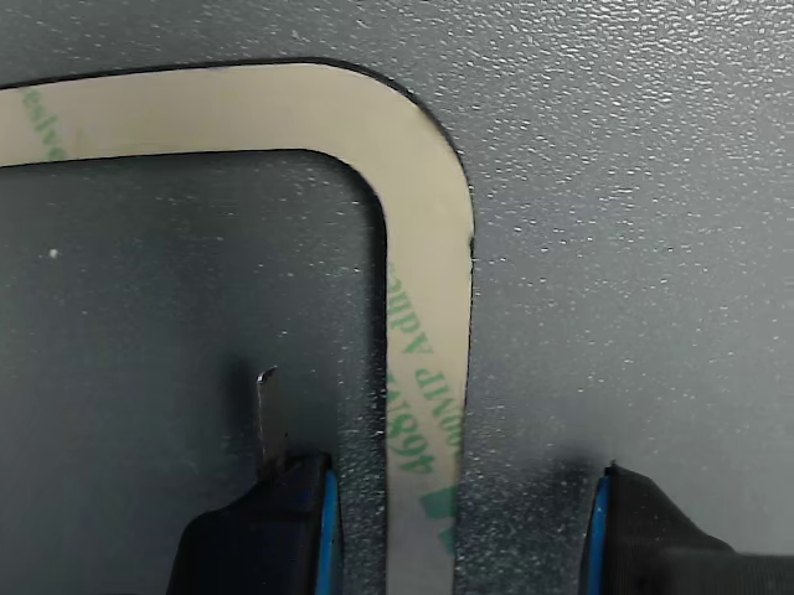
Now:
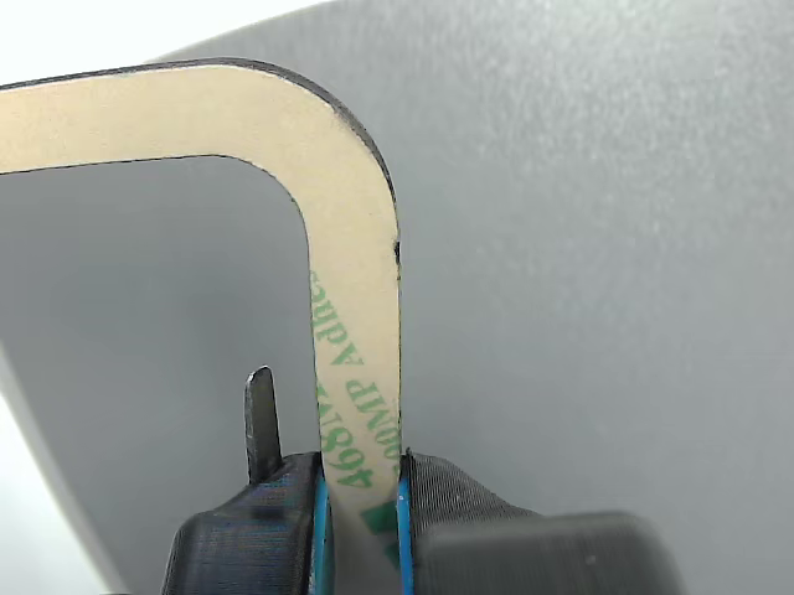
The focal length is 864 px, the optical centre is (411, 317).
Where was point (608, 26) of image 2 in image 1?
out of view
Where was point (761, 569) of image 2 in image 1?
out of view
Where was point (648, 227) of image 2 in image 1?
[650, 95]
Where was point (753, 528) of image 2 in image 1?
out of view
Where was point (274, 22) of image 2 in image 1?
out of view
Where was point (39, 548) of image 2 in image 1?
out of view
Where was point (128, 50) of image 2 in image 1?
out of view
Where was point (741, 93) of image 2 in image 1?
out of view
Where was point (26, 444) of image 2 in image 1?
out of view
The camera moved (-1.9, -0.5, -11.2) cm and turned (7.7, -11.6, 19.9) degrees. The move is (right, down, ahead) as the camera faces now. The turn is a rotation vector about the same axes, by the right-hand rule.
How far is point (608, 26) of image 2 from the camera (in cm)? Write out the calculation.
Match in image 1: out of view, so can't triangulate
Estimated depth ≈ 19.5 cm
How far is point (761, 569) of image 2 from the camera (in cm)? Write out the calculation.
Match in image 1: out of view, so can't triangulate
Estimated depth ≈ 24.9 cm
